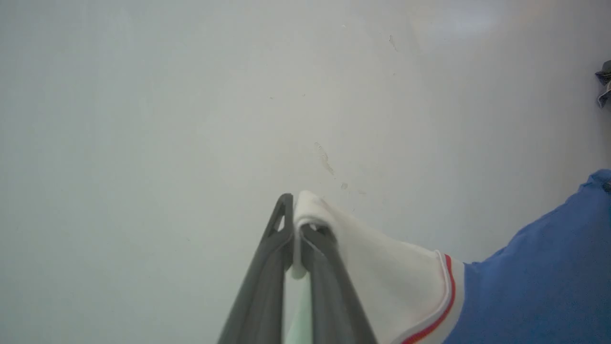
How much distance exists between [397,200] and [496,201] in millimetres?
274

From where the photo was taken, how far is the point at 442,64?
62.9 centimetres

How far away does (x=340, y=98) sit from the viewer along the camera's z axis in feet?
1.86

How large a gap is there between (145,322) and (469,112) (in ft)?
2.98

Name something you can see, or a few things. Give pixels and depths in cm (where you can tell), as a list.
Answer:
- white sleeve [382,268]
- pale wall [191,96]: 51.1 cm

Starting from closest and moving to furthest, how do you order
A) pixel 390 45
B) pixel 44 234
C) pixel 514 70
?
pixel 44 234 < pixel 390 45 < pixel 514 70

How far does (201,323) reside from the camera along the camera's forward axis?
460 millimetres

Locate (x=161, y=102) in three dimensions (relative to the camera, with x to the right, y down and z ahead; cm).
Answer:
(-30.5, -13.6, 49.9)

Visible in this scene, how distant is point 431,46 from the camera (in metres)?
0.63

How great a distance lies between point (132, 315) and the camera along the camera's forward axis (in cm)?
44.4

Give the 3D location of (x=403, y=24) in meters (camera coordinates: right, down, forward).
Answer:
(0.269, -0.383, 0.627)

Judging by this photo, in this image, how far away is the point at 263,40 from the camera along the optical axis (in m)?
0.56

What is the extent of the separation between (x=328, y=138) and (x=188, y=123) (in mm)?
310

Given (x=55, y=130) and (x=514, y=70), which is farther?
(x=514, y=70)

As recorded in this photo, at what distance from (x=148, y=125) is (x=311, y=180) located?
1.196 feet

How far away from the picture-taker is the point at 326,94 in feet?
1.85

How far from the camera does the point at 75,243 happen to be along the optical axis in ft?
1.45

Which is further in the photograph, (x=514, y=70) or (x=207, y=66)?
(x=514, y=70)
